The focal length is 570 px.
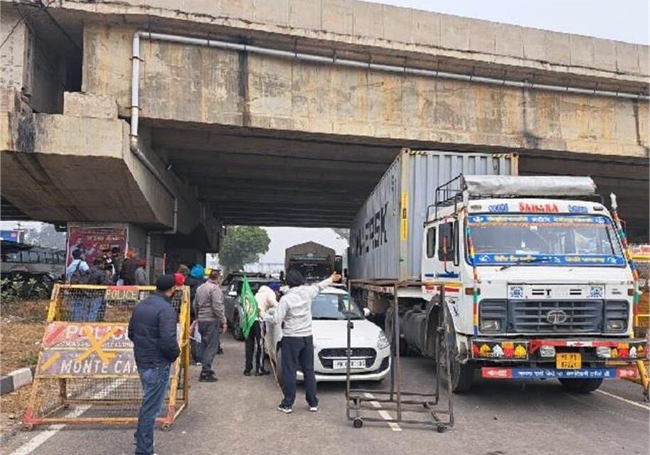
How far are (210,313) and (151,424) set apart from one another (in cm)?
392

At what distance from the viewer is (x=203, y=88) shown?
43.7ft

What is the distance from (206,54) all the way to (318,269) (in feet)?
47.8

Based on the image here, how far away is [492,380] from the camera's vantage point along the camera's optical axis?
9422 millimetres

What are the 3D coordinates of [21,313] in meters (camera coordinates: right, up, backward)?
(-7.86, -2.22, -14.88)

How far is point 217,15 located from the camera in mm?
12703

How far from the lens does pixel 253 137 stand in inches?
624

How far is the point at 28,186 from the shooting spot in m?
14.0

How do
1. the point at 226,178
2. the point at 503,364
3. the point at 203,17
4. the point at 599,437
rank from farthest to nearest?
the point at 226,178 > the point at 203,17 > the point at 503,364 > the point at 599,437

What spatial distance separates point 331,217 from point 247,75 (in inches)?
870

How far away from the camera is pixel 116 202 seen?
49.7 ft

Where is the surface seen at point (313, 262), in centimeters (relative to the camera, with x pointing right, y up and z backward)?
(-51, -162, -2633)

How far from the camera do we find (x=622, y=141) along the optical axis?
52.4ft

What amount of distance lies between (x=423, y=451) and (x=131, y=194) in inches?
432

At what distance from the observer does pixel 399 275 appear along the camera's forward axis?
10.7m

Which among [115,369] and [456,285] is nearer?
[115,369]

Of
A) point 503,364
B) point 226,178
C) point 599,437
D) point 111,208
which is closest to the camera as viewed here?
point 599,437

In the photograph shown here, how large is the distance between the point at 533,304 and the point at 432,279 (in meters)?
2.13

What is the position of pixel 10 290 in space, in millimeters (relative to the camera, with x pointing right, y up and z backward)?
(-9778, -1956, -17828)

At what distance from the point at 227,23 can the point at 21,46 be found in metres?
4.44

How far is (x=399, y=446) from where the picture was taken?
224 inches

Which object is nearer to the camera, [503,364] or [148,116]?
[503,364]

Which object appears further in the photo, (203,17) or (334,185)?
(334,185)
